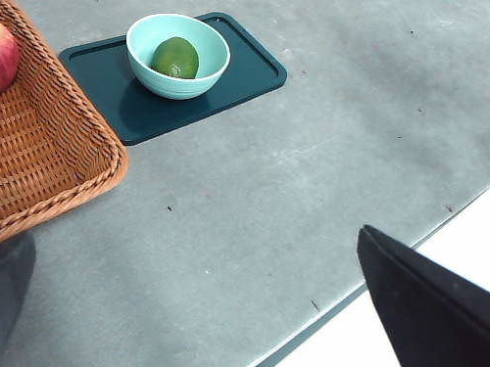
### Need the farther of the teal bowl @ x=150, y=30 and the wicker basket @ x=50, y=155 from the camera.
I'd go with the teal bowl.

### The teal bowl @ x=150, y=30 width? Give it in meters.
Approximately 0.116 m.

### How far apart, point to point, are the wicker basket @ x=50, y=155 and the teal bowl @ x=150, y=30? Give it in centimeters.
It comes to 19.5 cm.

